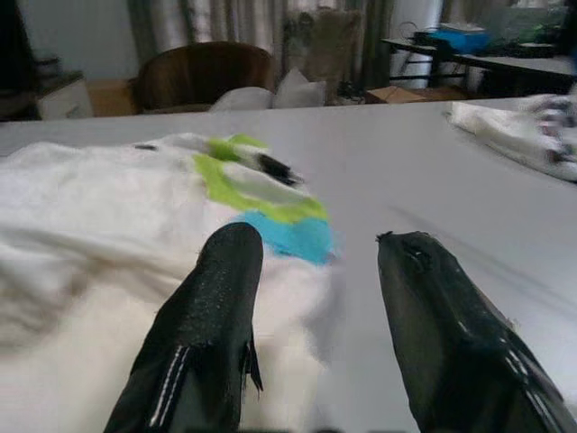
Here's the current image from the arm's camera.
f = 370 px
Q: Tell me the distance from the camera to the spot at pixel x=276, y=243.
A: 24.8 centimetres
Q: Depth-wise, the spot at pixel x=477, y=299 or the spot at pixel x=384, y=290: which comes first?
A: the spot at pixel x=477, y=299
Q: If you measured from the camera, how much farther would the spot at pixel x=91, y=254 be than the spot at pixel x=160, y=324?
A: 11.2 centimetres
Q: Does the spot at pixel x=507, y=343 fall at a range of less than 5 centimetres from the camera?
A: nope
Q: Let me know the depth of the spot at pixel x=444, y=112.
A: 62.5 centimetres
